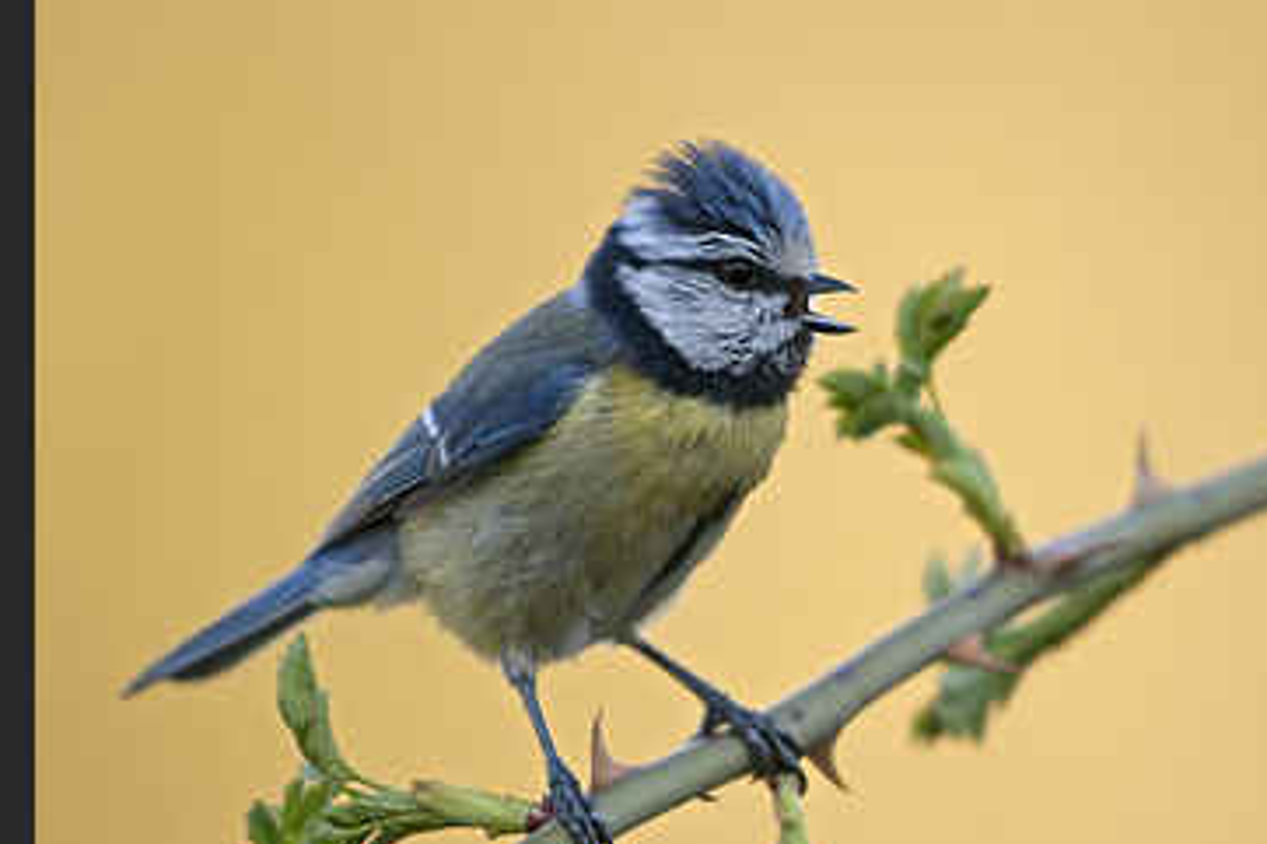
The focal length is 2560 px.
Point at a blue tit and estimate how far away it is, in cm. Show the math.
Pixel: (582, 460)
Edge pixels: (134, 691), (799, 208)
Apparent size = sqrt((799 - 134)**2 + (691 - 208)**2) = 822 px
True size ~ 10.3 cm
Depth = focal length * true size / apparent size = 2560 * 10.3 / 822 = 32.1 cm
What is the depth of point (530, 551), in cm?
32.1
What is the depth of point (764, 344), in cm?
30.7
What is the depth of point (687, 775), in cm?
23.1
